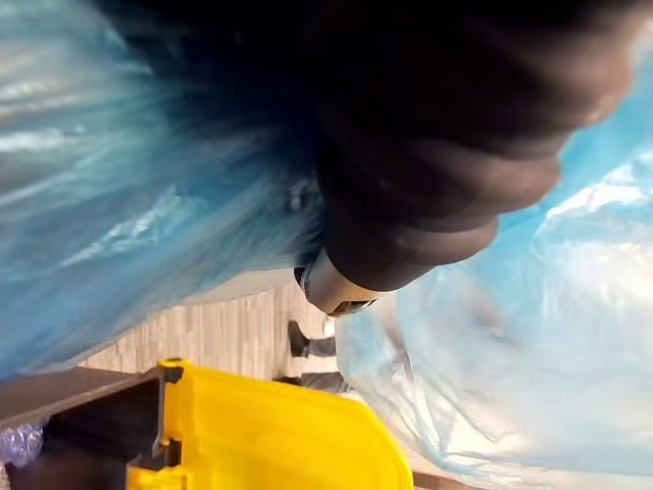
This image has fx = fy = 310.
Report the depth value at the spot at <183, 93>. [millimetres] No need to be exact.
74

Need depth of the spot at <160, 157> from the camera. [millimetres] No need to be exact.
85

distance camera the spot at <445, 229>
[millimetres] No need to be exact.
81

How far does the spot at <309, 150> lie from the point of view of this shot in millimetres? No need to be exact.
94

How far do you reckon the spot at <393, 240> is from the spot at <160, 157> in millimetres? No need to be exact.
68

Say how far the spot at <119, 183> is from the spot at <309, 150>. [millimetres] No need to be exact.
54

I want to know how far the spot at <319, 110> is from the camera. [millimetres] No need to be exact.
75

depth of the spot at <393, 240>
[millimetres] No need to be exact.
85

